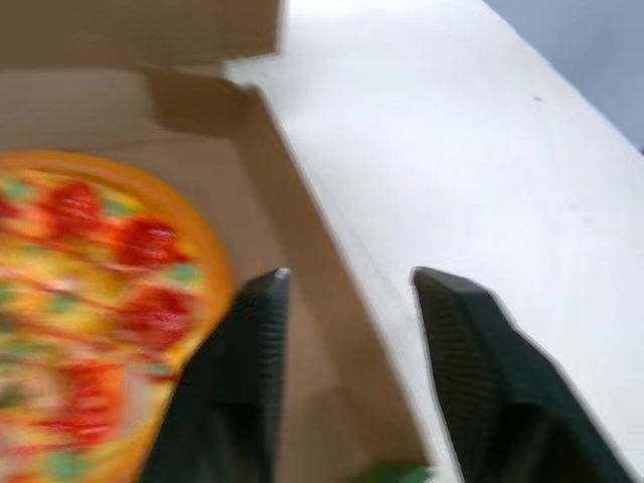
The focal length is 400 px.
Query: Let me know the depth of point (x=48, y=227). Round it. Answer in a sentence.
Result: The depth of point (x=48, y=227) is 18 cm.
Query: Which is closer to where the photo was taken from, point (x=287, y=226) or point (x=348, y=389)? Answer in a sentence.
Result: Of point (x=287, y=226) and point (x=348, y=389), the one in front from the camera's view is point (x=348, y=389).
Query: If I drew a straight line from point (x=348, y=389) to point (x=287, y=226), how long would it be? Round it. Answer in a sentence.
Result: From point (x=348, y=389) to point (x=287, y=226) it is 9 cm.
